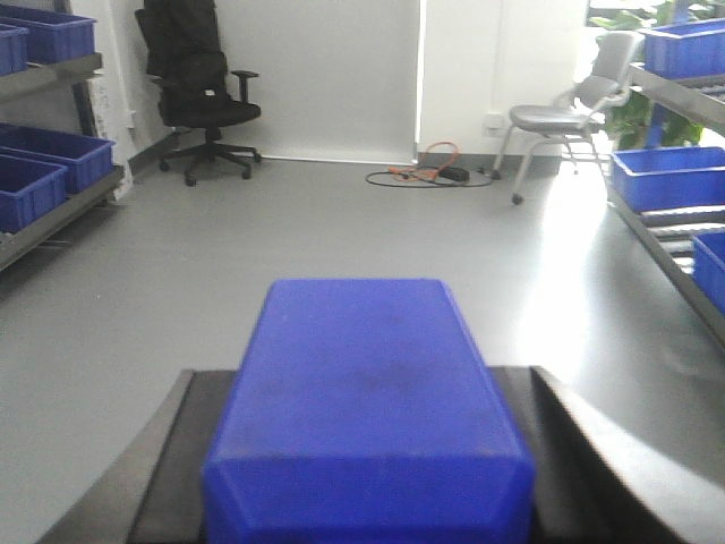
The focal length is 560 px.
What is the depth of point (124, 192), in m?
3.037
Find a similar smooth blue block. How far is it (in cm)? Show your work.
Pixel: (366, 431)
Edges: (224, 411), (508, 411)
Size in the image = 508 - 224 = 284 px
Physical size ~ 4.0 cm
Depth = focal length * physical size / size in the image = 560 * 4.0 / 284 = 7.9 cm
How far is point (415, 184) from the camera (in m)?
3.188
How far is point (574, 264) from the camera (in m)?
2.309
